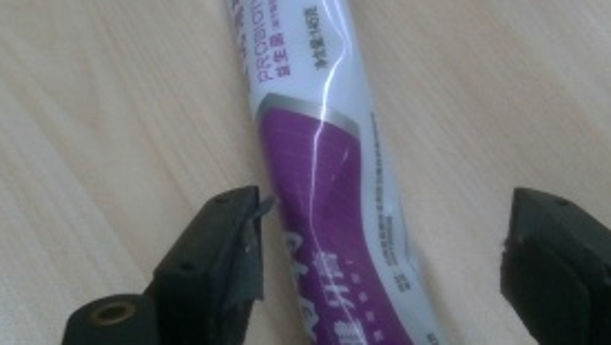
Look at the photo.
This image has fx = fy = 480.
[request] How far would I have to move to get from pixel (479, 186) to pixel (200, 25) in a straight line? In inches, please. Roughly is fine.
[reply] approximately 4 inches
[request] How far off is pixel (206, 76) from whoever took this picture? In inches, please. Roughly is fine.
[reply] approximately 6 inches
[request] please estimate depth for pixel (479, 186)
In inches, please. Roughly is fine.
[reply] approximately 6 inches
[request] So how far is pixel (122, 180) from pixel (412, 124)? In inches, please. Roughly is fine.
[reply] approximately 3 inches
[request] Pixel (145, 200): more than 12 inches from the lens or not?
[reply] no
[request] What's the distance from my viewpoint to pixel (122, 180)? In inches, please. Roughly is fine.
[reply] approximately 6 inches
